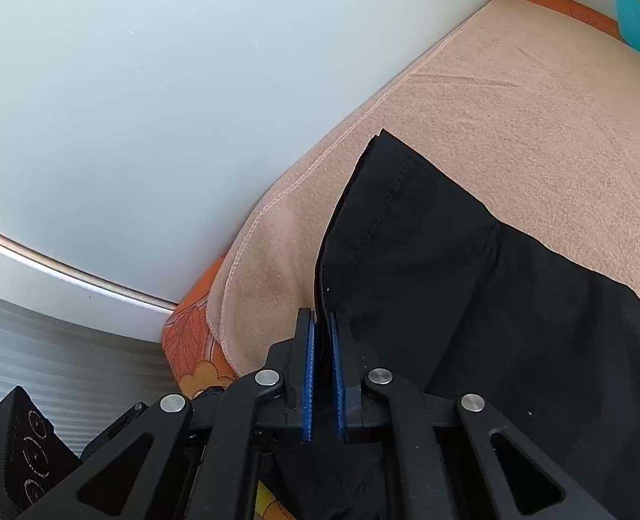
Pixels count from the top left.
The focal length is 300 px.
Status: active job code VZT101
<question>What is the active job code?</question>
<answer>The active job code is VZT101.</answer>
<question>The surface at (72,111) is how far from the camera, in mm? Roughly is fine. Digits only.</question>
<answer>108</answer>
<question>Compute the depth of the peach towel near (535,128) in camera coordinates. Answer in mm. Roughly is fine. Digits only.</question>
<answer>178</answer>
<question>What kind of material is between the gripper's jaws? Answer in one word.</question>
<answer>Fabric</answer>
<question>In this picture, how far from the camera is the dark pants near (486,305), in mm? Roughly is fine. Digits only.</question>
<answer>158</answer>
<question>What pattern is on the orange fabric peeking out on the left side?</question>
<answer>It has a floral pattern with large petals or leaves.</answer>
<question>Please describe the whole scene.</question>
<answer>A dark two-jawed gripper with blue inner edges is at the bottom of the view, closing on a piece of black cloth. The cloth lies over a peach-coloured covering with a stitched edge, and some orange patterned fabric shows beneath it. A smooth, pale surface fills the upper left.</answer>
